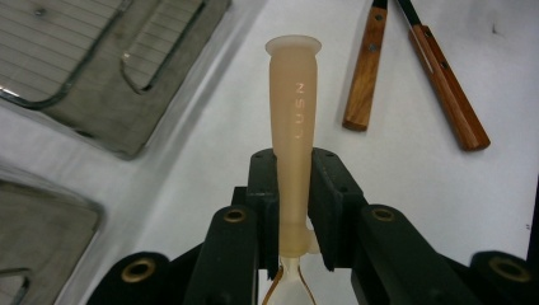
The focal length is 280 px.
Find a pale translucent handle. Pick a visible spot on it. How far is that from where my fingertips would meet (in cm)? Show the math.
Where the fingertips would meet: at (292, 171), depth ≈ 11.4 cm
Pale translucent handle: at (293, 50), depth ≈ 8.3 cm
Ahead = object depth - fingertip depth = 8.3 - 11.4 = -3.1 cm
Right of the fingertips ≈ -0.3 cm
Down from the fingertips ≈ -3.8 cm
Total distance = √(ahead² + right² + down²) = √((-3.1)² + (-0.3)² + (-3.8)²) = 4.9 cm
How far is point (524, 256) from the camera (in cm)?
16.2
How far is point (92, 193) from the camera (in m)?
0.171
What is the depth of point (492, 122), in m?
0.189
